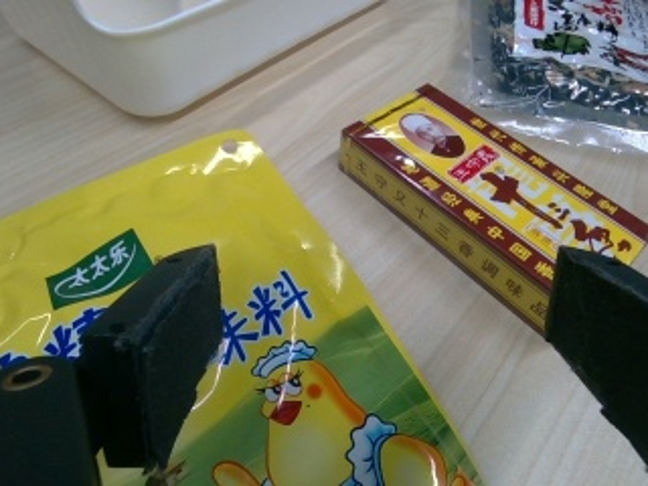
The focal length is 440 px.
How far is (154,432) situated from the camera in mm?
67

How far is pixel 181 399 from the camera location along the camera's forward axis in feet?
0.252

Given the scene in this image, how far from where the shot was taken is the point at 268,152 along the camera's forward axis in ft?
0.702

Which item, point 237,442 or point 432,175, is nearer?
point 237,442

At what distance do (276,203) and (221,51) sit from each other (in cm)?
9.4

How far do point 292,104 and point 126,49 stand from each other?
84 mm

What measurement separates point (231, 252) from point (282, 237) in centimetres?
1.9

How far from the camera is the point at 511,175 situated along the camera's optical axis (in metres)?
0.179

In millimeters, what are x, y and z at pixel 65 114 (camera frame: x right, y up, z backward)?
(-128, 64, -224)

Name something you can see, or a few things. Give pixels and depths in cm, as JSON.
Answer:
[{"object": "white tub", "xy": [148, 61], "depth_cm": 19.1}, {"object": "pouch", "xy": [252, 335], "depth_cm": 13.6}]

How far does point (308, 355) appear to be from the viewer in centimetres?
13.1

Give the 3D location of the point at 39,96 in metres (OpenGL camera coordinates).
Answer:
(-0.145, 0.075, -0.231)

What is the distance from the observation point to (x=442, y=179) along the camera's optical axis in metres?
0.176

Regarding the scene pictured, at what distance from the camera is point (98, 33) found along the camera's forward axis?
0.175 meters

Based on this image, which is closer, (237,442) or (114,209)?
(237,442)

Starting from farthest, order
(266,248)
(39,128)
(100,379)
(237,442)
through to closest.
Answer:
(39,128) → (266,248) → (237,442) → (100,379)

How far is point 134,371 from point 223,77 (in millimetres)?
197

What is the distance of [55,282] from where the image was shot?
0.497ft
